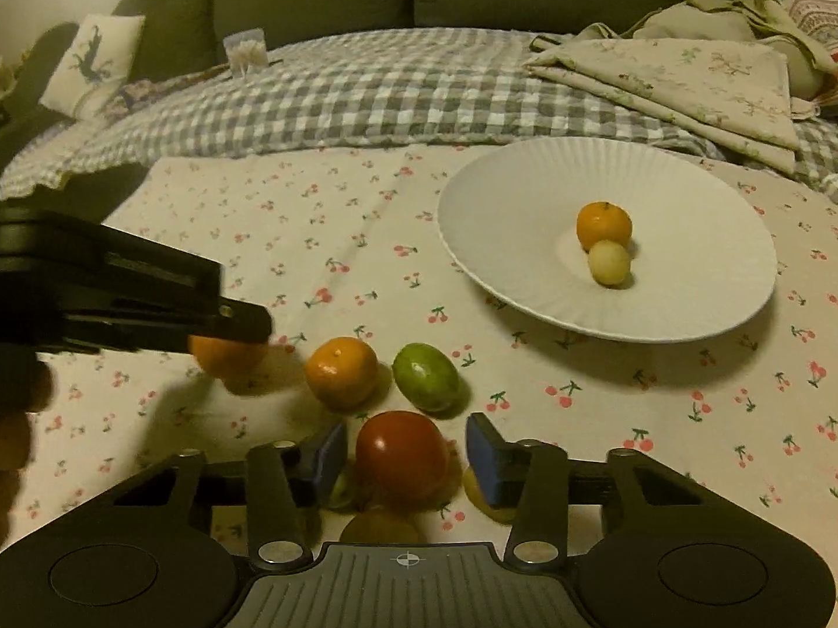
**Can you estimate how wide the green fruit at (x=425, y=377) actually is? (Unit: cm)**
2.7 centimeters

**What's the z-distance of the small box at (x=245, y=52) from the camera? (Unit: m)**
0.594 meters

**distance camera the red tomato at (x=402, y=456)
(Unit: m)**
0.158 meters

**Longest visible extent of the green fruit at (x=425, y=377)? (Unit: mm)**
40 millimeters

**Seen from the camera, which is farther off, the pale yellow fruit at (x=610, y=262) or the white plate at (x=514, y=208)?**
The white plate

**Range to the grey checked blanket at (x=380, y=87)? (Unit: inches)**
16.7 inches

